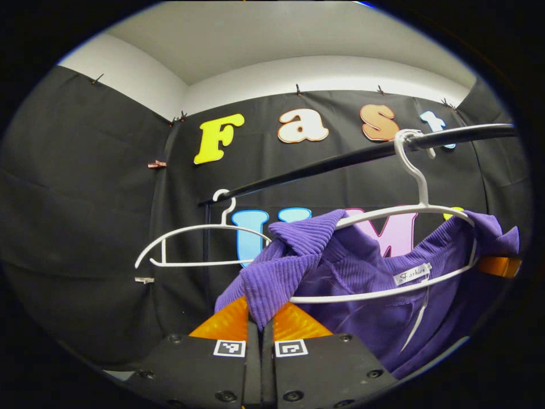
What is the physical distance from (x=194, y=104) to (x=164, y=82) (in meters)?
0.54

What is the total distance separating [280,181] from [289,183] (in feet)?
1.50

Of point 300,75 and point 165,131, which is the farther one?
point 300,75

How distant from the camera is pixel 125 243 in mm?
685

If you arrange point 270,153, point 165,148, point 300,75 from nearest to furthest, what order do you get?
point 270,153 → point 165,148 → point 300,75

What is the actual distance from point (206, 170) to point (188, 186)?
0.14 meters

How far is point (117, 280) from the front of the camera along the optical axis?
576 millimetres

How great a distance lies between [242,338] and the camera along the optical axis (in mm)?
70

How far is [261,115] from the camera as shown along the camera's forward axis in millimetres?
853

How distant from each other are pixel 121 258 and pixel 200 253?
1.446 feet

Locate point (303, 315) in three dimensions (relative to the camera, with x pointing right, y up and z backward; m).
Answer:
(0.022, -0.082, -0.098)

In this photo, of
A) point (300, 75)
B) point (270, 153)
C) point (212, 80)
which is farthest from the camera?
point (212, 80)

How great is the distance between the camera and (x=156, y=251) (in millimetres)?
809

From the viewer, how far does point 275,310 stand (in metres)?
0.10

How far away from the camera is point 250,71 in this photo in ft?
4.81

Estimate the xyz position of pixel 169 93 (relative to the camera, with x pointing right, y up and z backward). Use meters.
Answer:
(-1.112, 1.421, -1.419)

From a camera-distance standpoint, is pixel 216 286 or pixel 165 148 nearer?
pixel 216 286

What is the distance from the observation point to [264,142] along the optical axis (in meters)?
0.81

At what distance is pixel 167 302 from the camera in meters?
0.73

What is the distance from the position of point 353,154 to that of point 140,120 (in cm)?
124.0

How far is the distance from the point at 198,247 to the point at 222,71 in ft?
7.48

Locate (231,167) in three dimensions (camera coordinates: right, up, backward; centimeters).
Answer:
(-18.8, 19.6, -82.1)

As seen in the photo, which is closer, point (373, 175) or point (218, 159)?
point (373, 175)
